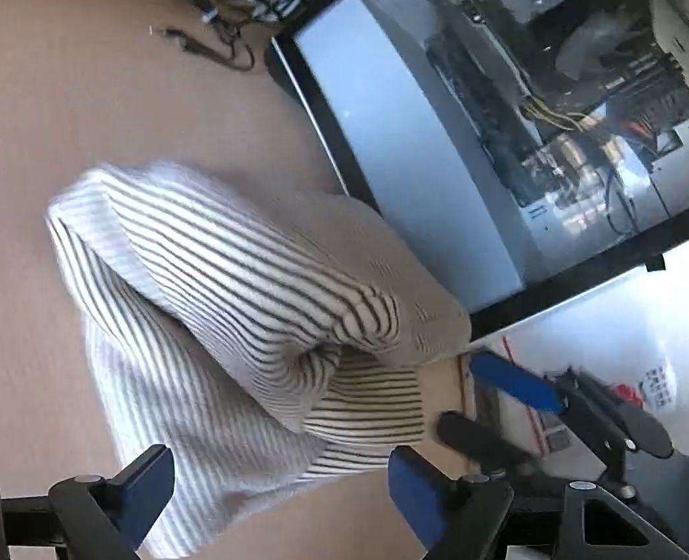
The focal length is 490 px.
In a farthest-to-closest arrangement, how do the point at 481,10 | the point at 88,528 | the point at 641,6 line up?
the point at 481,10 → the point at 641,6 → the point at 88,528

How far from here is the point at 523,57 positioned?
1.063 ft

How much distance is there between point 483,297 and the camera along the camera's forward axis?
336mm

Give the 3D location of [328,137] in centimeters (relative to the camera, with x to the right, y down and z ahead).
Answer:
(-1.2, -12.0, 39.9)

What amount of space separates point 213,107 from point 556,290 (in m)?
0.274

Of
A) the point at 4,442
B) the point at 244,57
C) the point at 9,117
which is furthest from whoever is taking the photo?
the point at 244,57

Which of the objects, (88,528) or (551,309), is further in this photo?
(551,309)

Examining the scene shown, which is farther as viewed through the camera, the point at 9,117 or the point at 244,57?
the point at 244,57

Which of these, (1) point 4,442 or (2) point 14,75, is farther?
(2) point 14,75

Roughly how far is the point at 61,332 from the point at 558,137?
0.340m

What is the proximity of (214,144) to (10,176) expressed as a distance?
5.99 inches

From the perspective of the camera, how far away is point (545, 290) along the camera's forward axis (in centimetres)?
31.2

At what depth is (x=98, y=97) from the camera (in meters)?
0.251

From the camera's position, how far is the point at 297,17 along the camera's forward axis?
0.416 meters

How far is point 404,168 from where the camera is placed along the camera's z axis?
370 mm

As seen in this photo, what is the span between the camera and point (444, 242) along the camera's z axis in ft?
1.158

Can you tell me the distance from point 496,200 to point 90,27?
0.310m

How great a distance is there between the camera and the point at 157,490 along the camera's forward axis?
0.349 feet

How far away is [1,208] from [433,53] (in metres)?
0.325

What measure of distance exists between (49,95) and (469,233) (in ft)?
0.939

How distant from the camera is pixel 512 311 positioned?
0.323 metres

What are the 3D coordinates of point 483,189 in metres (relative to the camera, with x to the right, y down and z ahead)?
(0.101, -0.066, 0.339)

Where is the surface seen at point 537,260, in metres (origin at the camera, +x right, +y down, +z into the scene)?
(0.139, -0.016, 0.332)
